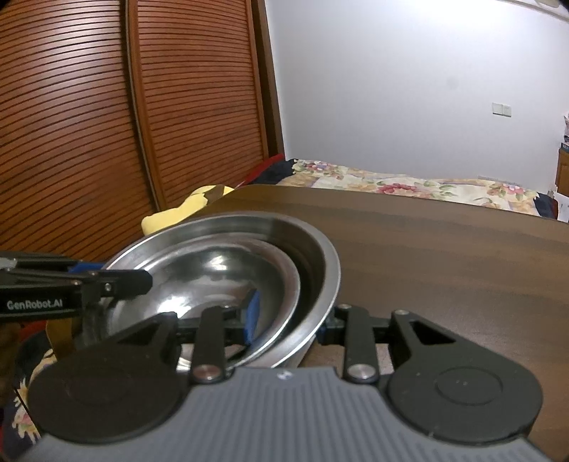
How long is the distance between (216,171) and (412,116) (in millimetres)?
1614

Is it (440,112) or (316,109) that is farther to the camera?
(316,109)

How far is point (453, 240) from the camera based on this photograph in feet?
0.924

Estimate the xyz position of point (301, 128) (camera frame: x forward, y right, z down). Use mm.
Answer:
(2333, 134, -982)

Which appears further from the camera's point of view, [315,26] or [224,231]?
[315,26]

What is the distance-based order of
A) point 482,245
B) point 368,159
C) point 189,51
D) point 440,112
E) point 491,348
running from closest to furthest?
point 491,348, point 482,245, point 189,51, point 440,112, point 368,159

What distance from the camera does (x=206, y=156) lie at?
1067 mm

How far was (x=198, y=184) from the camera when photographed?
1.057 meters

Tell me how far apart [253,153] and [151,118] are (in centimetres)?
64.0

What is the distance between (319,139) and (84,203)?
2.043 meters

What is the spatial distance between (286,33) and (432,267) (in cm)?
250.2

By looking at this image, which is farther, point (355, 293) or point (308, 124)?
point (308, 124)

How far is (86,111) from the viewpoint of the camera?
584 mm

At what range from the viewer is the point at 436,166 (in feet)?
6.125

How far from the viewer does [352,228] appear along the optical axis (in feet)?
1.123

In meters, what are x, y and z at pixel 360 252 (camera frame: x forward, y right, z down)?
(0.291, 0.084, 0.022)

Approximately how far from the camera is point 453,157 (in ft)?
5.769

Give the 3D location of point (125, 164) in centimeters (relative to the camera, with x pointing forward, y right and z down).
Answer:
(76.6, -56.4, -23.9)

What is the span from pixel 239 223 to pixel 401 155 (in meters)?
2.146

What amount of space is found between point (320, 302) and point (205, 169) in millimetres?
1074

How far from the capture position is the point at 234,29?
99.1 centimetres

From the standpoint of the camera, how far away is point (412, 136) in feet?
6.115

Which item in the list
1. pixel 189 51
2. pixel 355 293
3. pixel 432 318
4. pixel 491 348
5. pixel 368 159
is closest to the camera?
pixel 491 348
